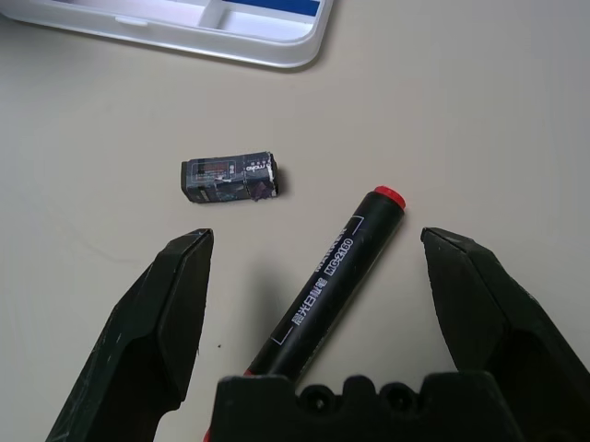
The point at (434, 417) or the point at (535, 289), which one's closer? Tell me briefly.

The nearer one is the point at (434, 417).

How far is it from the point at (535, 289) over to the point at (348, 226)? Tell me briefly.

approx 82 millimetres

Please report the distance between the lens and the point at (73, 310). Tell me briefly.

151 millimetres or so.

